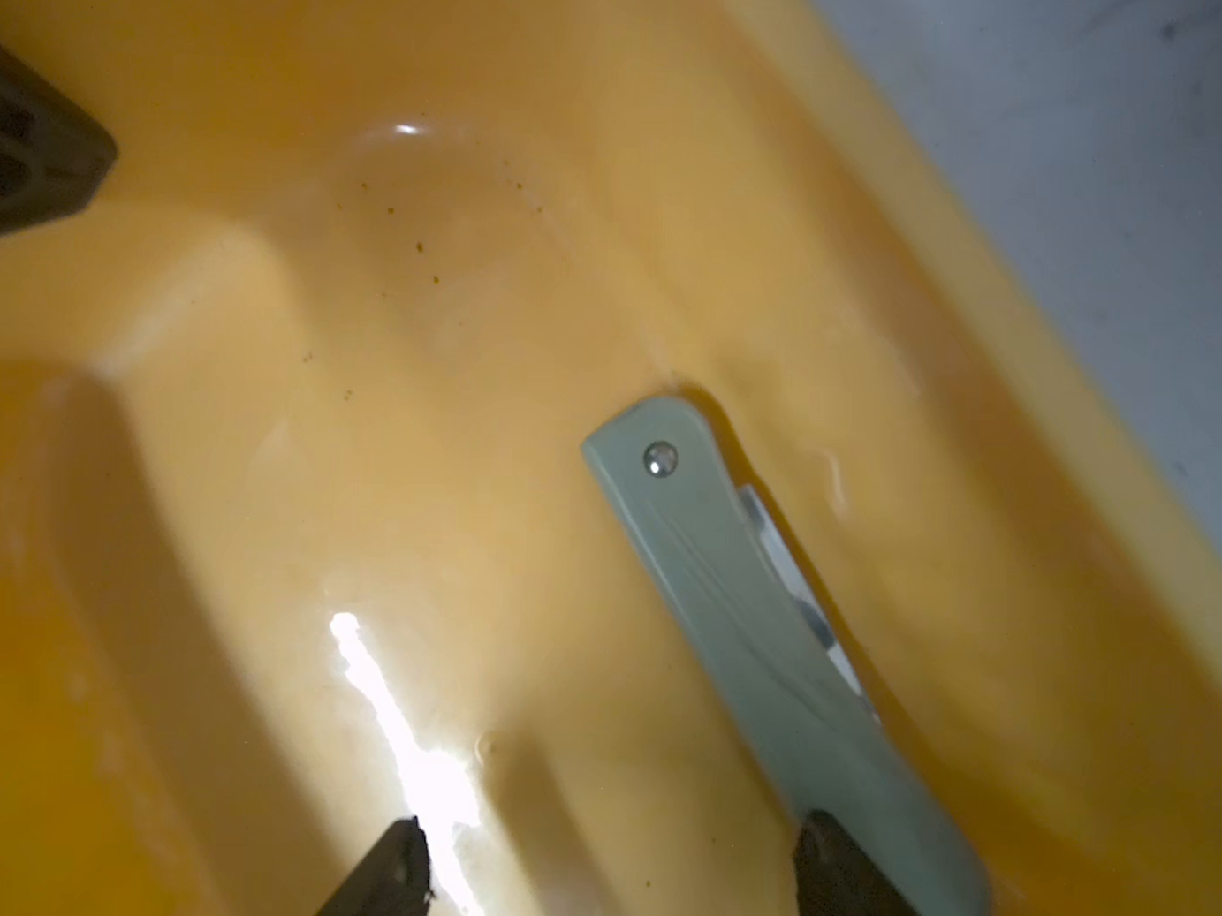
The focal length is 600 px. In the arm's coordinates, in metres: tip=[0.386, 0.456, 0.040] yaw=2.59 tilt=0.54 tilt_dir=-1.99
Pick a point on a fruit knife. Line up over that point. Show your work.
Fruit knife: pixel (762, 639)
Spot straight below the gripper: (613, 809)
Gap right in the image ≈ 0.026 m
Gap up in the image ≈ 0.032 m
Image right, in the arm's axes = (cos(yaw), sin(yaw)) = (cos(2.59), sin(2.59)) = (-0.852, 0.524)
Image up, in the arm's axes = (-sin(yaw), cos(yaw)) = (-0.524, -0.852)
Move = gap right * image right + gap up * image up = 0.026 * (-0.852, 0.524) + 0.032 * (-0.524, -0.852) = (-0.039, -0.014) m
Goal = tip + move = (0.386, 0.456) + (-0.039, -0.014) = (0.347, 0.442) m
Distance to move = sqrt((-0.039)^2 + (-0.014)^2) = 0.041 m
Lined up already (within 0.02 m)? 0.041 >= 0.02, so no
